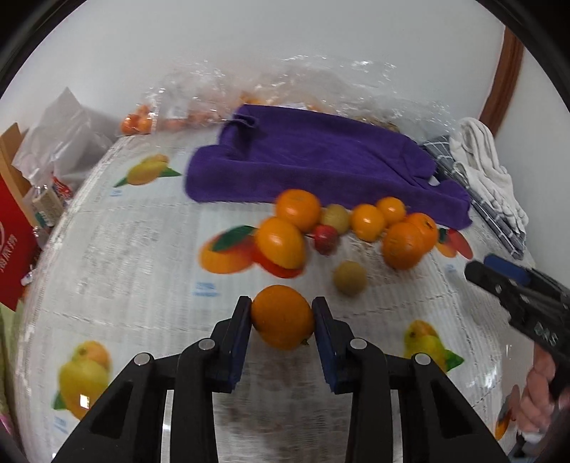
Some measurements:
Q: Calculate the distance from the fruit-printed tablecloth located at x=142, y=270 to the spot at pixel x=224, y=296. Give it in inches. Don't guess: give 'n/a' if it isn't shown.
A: about 2.8 in
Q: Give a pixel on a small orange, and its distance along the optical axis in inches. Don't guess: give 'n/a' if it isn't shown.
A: x=283, y=316, 3.9 in
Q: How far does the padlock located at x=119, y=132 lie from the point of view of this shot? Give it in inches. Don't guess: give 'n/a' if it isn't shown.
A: n/a
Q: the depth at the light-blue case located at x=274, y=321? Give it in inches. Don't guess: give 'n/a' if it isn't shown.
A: n/a
